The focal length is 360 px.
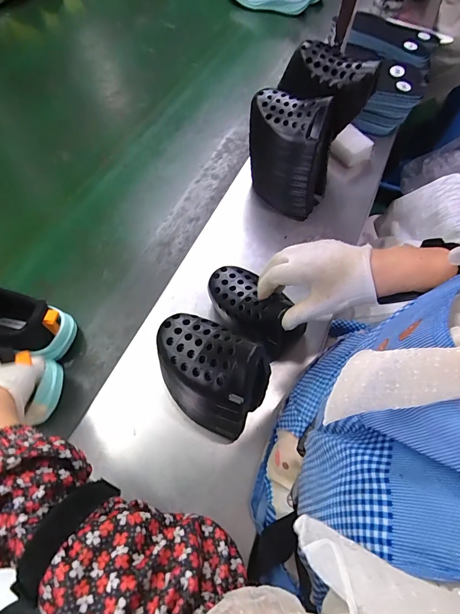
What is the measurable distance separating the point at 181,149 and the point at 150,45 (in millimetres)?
378

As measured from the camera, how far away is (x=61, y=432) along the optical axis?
1.414 ft

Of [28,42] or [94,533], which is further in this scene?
[28,42]

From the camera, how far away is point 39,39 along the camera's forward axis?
904 mm

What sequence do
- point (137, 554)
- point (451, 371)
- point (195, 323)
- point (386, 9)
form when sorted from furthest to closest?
point (386, 9) > point (195, 323) > point (137, 554) > point (451, 371)

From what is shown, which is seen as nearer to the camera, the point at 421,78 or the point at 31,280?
the point at 31,280

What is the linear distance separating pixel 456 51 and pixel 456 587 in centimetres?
135.3

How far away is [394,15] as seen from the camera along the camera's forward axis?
1.016 m

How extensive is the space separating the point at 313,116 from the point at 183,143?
0.373m

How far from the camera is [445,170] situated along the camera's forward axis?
1.149m

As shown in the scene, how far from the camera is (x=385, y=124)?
69.2 centimetres

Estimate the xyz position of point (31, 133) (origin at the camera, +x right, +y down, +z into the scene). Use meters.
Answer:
(-0.411, -0.357, 0.740)

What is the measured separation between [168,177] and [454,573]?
709 mm

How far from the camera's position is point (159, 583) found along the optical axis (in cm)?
20.6

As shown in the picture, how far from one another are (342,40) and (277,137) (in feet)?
0.663

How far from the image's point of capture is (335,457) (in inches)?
9.65

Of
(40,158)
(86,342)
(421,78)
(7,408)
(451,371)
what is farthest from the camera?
(421,78)

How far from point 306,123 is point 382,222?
0.388 m

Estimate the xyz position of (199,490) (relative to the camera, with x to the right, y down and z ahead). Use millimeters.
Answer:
(-34, 210, 411)

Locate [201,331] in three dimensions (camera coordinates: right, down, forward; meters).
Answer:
(-0.031, 0.026, 0.392)

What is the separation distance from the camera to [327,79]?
0.483 meters

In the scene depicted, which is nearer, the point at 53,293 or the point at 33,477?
the point at 33,477

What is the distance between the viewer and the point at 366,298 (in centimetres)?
36.7
